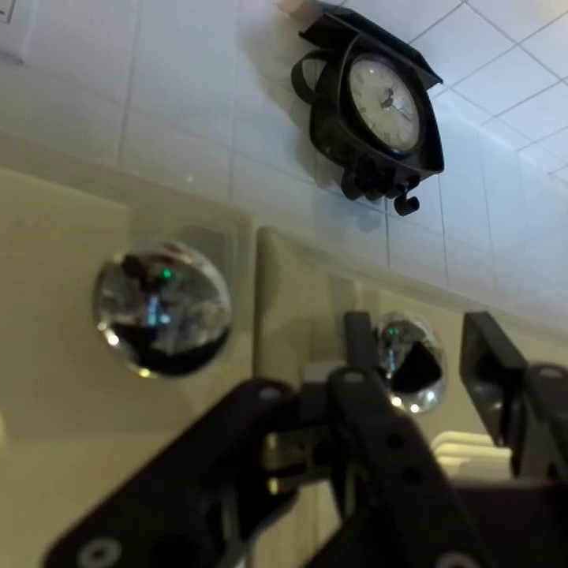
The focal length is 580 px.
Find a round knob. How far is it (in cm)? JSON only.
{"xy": [162, 298], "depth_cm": 12.7}
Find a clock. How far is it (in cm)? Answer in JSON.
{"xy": [373, 127], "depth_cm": 66.3}
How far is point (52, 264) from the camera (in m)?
0.122
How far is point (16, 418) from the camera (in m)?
0.111
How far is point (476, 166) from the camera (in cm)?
87.9
